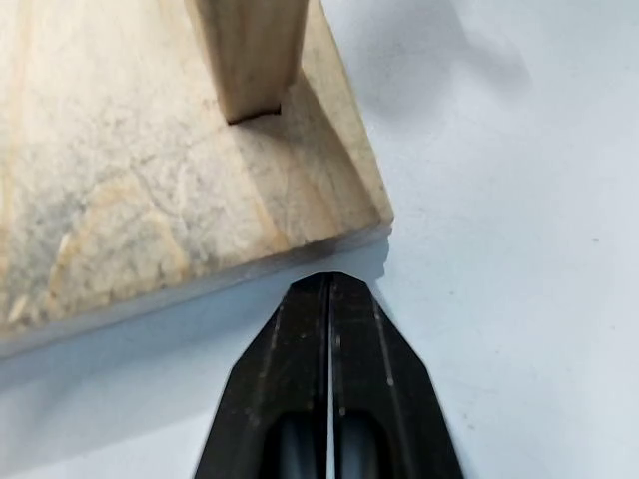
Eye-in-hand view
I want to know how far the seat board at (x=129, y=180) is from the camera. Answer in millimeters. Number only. 79
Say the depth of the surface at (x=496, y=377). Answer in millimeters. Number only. 91
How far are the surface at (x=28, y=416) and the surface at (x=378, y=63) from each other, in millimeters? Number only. 163
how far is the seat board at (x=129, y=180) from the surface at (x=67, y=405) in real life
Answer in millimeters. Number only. 69
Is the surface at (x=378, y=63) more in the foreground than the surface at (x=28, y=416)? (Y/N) N
